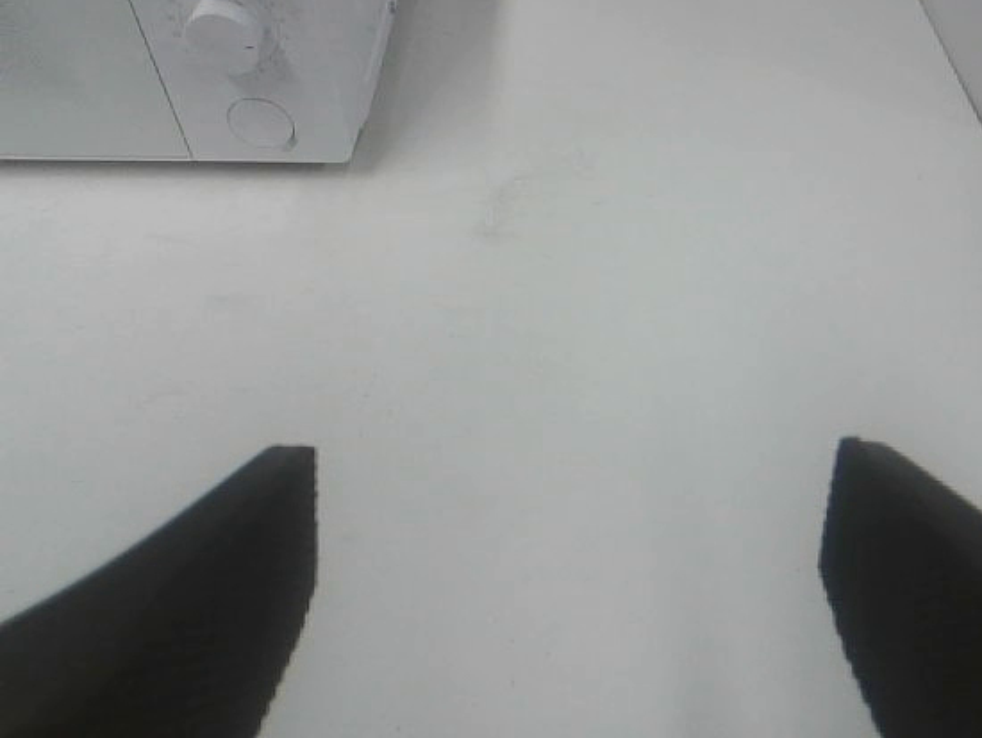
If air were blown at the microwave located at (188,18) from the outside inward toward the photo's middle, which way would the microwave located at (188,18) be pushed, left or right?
right

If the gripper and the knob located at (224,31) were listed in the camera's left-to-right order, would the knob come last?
no

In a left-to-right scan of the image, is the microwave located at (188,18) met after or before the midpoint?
before

